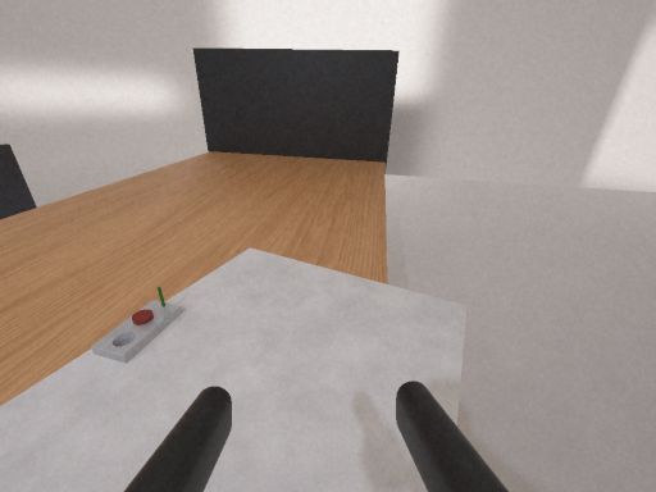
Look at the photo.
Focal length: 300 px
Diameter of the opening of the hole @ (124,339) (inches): 1.0 inches
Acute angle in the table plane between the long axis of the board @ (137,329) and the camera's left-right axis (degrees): 74 deg
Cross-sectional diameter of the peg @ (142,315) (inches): 1.0 inches
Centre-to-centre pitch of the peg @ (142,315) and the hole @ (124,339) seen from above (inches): 1.6 inches
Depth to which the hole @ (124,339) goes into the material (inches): 0.4 inches
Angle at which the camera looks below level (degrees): 27 deg
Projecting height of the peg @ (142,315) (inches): 0.3 inches
